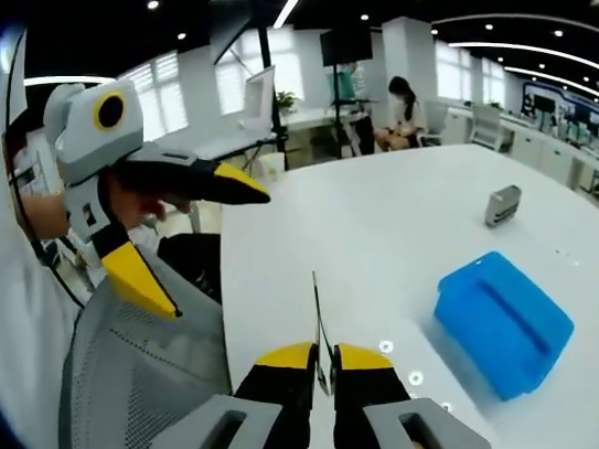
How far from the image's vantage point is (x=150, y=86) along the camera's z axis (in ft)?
10.51

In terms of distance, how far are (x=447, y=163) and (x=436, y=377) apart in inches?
28.24

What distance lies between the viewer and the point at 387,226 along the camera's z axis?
0.41m

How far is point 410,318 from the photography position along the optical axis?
0.24 metres

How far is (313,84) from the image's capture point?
12.842 ft

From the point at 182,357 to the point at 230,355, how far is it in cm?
6.1

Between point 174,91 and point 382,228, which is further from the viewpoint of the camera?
point 174,91

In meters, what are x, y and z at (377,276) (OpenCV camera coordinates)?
(0.111, 0.074, 0.314)

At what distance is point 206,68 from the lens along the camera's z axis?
340.4 cm

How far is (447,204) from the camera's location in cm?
44.3

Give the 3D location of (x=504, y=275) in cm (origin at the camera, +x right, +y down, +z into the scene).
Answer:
(26.8, 6.6, 21.4)

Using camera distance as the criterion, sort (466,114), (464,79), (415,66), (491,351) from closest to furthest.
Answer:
1. (491,351)
2. (466,114)
3. (415,66)
4. (464,79)

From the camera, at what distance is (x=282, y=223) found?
0.48m

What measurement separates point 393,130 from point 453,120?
120.9 centimetres

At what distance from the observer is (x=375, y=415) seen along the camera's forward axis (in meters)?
0.04

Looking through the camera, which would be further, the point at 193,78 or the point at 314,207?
the point at 193,78

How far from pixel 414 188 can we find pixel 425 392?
0.48 meters

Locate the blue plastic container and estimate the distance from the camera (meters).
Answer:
(504,323), 0.187 meters
